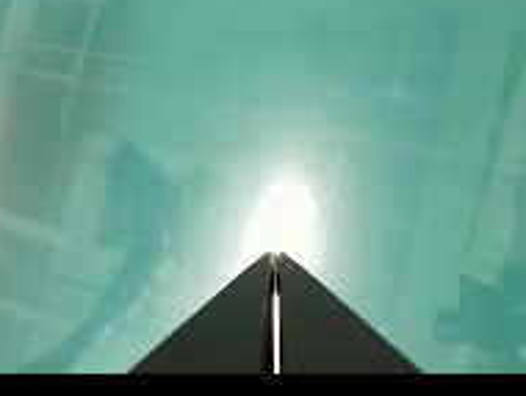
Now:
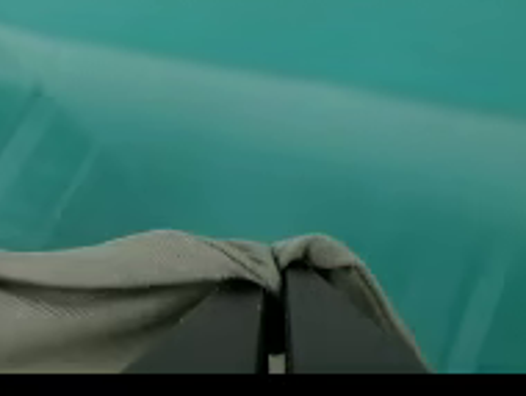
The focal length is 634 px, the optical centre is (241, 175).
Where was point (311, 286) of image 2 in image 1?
on the gripper
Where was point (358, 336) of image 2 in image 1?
on the gripper
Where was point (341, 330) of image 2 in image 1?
on the gripper
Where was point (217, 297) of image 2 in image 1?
on the gripper
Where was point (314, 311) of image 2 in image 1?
on the gripper
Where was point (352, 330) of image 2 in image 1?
on the gripper
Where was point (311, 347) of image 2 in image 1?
on the gripper
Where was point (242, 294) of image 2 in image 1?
on the gripper
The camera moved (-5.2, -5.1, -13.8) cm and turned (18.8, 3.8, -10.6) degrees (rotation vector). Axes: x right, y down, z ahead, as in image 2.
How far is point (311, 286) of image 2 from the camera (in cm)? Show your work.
In image 1: it moves with the camera, so can't triangulate
Depth by eye ≈ 14.1 cm
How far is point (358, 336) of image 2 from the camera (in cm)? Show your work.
In image 1: it moves with the camera, so can't triangulate
Depth by eye ≈ 11.5 cm
